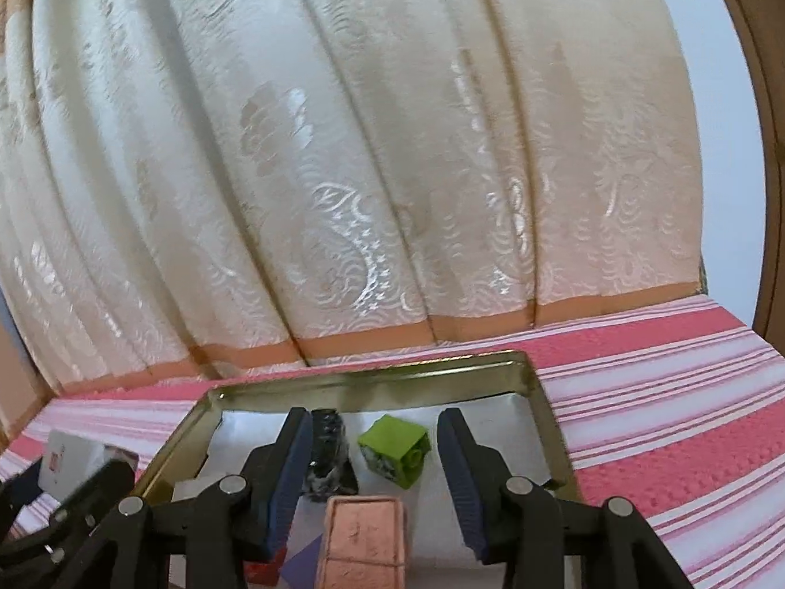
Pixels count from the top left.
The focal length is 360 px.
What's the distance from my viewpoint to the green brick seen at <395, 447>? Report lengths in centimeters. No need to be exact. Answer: 22 cm
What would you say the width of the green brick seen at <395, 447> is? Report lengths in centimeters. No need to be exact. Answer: 5 cm
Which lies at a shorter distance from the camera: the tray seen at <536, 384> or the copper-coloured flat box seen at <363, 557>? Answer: the copper-coloured flat box
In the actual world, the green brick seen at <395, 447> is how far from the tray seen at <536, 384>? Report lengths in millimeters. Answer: 104 mm
